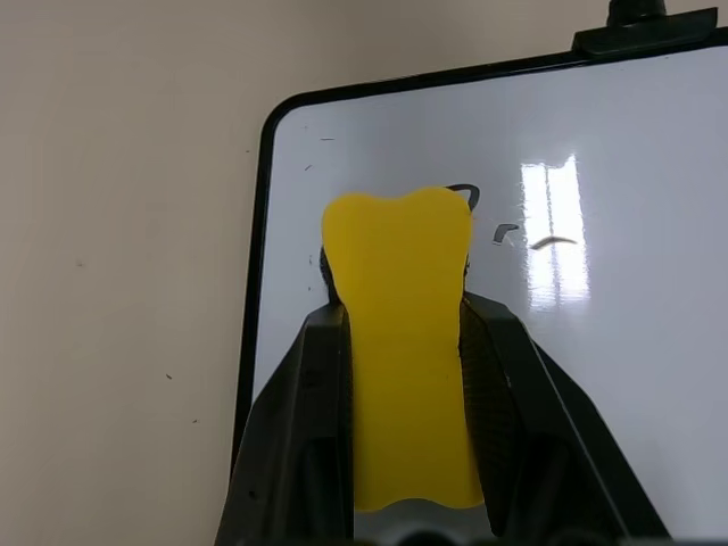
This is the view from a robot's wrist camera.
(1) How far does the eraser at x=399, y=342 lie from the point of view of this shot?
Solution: Roughly 0.088 metres from the viewpoint.
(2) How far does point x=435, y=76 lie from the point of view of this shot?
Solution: Roughly 0.126 metres from the viewpoint.
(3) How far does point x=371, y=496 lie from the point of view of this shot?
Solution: Roughly 0.081 metres from the viewpoint.
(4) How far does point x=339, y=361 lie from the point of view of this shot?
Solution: Roughly 0.073 metres from the viewpoint.
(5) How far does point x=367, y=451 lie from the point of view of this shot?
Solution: Roughly 0.083 metres from the viewpoint.
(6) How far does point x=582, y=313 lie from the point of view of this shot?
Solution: Roughly 0.103 metres from the viewpoint.
